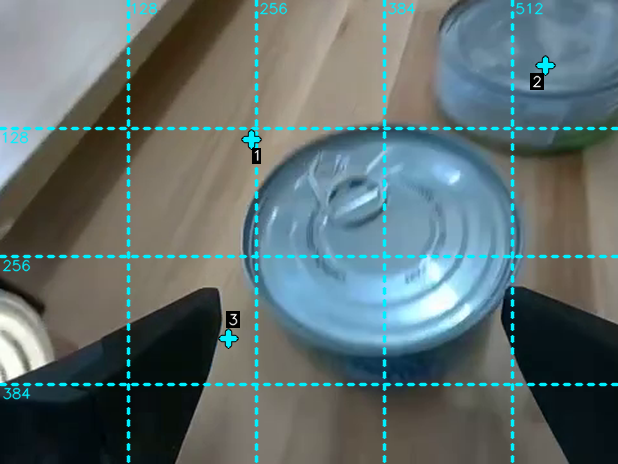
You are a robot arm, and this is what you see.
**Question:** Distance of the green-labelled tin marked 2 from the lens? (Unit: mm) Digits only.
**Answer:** 161

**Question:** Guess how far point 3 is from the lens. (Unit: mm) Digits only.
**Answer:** 151

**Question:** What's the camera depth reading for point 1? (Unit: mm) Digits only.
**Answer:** 209

